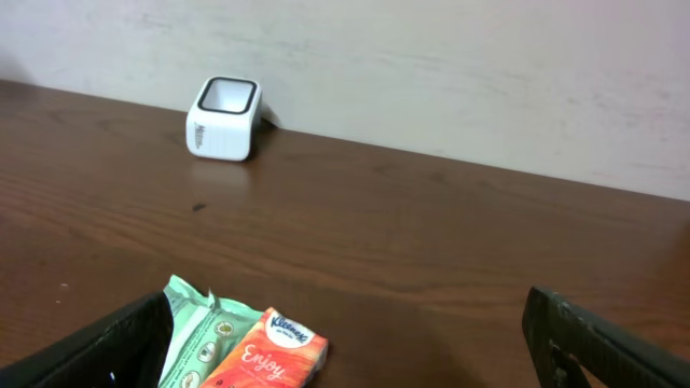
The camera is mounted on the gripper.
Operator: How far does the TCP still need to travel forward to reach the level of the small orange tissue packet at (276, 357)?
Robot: Approx. 8.3 cm.
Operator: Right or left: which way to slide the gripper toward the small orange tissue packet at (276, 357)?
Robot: Left, as far as I can tell.
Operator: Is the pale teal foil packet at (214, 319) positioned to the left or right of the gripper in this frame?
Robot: left
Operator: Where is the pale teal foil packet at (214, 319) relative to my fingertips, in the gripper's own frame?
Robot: The gripper should go 8.8 cm left, 10.7 cm down and 10.9 cm forward.
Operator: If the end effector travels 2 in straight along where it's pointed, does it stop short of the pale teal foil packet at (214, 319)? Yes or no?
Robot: Yes.
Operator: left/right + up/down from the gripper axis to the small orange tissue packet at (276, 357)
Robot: It's 4.1 cm left and 11.3 cm down.
